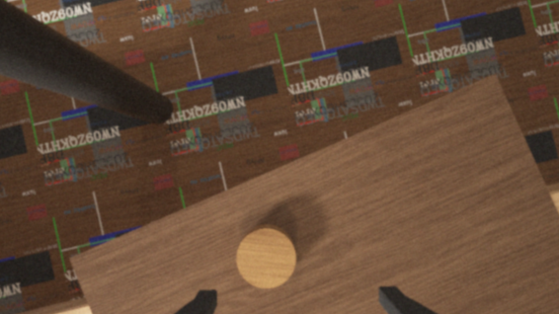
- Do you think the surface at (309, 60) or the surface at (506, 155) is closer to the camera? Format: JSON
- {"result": "surface at (506, 155)"}
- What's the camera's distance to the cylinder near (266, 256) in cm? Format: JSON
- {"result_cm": 28.6}
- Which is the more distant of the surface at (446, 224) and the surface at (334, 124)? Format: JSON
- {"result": "surface at (334, 124)"}
